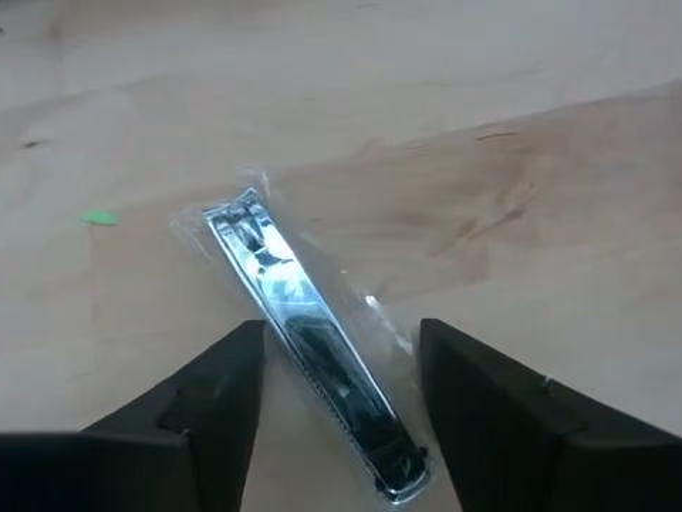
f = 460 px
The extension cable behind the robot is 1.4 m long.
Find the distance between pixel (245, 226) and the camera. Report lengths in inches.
4.1 inches.
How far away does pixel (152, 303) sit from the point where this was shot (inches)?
4.1 inches.
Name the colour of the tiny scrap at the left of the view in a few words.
Bright green
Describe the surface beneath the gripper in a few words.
Light wood with visible grain
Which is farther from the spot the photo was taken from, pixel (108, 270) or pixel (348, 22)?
Pixel (348, 22).
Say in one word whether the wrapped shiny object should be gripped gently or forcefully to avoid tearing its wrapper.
Gently
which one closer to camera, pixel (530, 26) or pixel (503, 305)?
Pixel (503, 305).
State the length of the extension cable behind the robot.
1.4 m
